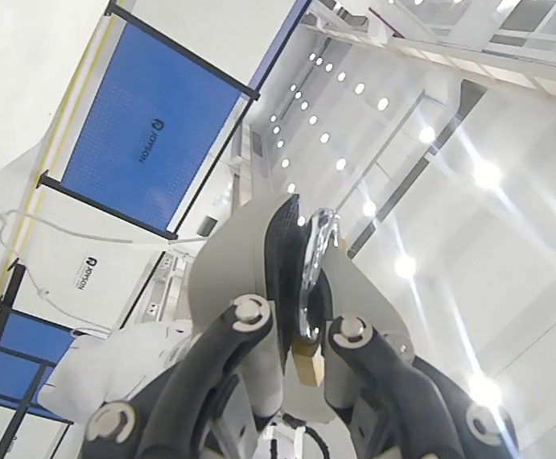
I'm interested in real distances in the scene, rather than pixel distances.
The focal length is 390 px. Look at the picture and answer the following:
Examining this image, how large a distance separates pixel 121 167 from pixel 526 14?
192.66 inches

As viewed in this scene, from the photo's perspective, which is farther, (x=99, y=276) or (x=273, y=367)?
(x=99, y=276)

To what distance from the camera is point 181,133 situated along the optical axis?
3208 millimetres

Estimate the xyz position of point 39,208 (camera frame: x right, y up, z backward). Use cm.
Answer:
(-208.3, 18.5, -347.6)

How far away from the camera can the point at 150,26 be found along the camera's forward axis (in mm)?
2788

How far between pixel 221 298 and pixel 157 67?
10.560 feet

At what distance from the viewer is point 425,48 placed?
5.131 metres

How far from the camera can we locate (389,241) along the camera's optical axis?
216.55 inches

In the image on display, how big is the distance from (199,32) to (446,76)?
412.0 centimetres

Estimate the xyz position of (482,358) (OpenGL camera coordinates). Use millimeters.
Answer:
(2268, -1439, -4051)

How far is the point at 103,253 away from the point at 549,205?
466.6cm

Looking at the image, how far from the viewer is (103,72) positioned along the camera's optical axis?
2961 millimetres

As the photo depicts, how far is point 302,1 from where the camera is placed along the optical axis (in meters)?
2.714

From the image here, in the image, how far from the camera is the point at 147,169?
3360mm

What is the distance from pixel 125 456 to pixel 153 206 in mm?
3644

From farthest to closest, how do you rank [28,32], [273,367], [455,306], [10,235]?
[455,306] → [10,235] → [28,32] → [273,367]

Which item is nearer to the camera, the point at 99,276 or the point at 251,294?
the point at 251,294

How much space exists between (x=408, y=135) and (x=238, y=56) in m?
3.712

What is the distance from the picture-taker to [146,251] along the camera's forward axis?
372.1cm

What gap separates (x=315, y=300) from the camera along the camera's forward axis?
0.116 meters

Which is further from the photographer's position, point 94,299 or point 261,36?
point 94,299

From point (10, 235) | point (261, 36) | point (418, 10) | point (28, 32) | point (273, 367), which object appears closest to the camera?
point (273, 367)

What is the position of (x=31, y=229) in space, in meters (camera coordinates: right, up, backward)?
(-2.190, 0.003, -3.545)
